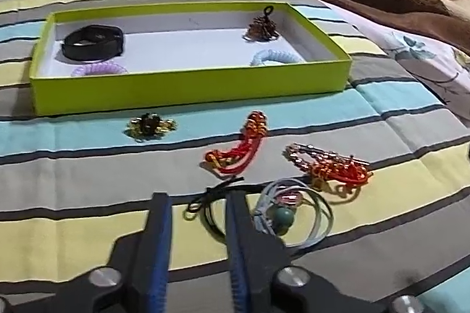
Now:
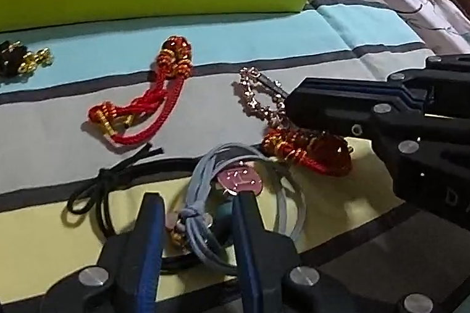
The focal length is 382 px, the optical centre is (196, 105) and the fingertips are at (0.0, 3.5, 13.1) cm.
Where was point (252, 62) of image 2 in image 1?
[307, 127]
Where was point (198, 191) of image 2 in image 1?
[264, 202]
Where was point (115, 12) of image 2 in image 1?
[214, 96]
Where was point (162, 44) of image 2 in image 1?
[247, 116]
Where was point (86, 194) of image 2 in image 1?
[198, 202]
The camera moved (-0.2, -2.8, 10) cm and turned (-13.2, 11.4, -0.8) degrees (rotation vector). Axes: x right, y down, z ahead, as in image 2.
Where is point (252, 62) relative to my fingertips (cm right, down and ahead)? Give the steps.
Same point in image 1: (307, 127)
Lens distortion: too large to triangulate
Depth by eye: about 20.3 cm
Right of the camera = (x - centre x) * depth / focal length = (252 - 196) * 20.3 / 382 = 3.0 cm
Down from the camera = (y - centre y) * depth / focal length = (62 - 105) * 20.3 / 382 = -2.3 cm
From the fingertips = (right, down, depth) - fingertips = (3.0, -2.3, 20.3) - (0.0, 3.5, 13.1) = (3.0, -5.8, 7.2) cm
If I closed now, would that point be between the fingertips? no
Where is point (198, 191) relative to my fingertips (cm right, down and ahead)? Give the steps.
Same point in image 1: (264, 202)
Lens distortion: small
With the camera's turn undone = (264, 202) rotated by (13.2, -11.4, 0.8) degrees = (185, 111)
Disparity in y = 111 - 191 = -80 px
Pixels from centre = 111 - 105 = 6 px
Depth = (focal length * move down - pixels from centre * move ahead) / disparity = (382 * (-2.8) - 6 * 10) / (-80) = (-1069.6 - 60) / (-80) = -1129.6 / (-80) = 14.1 cm
Right of the camera = (x - centre x) * depth / focal length = (198 - 196) * 14.1 / 382 = 0.1 cm
Down from the camera = (y - centre y) * depth / focal length = (191 - 105) * 14.1 / 382 = 3.2 cm
From the fingertips = (right, down, depth) - fingertips = (0.1, 3.2, 14.1) - (0.0, 3.5, 13.1) = (0.1, -0.3, 1.0) cm
If I closed now, would that point be between the fingertips? maybe
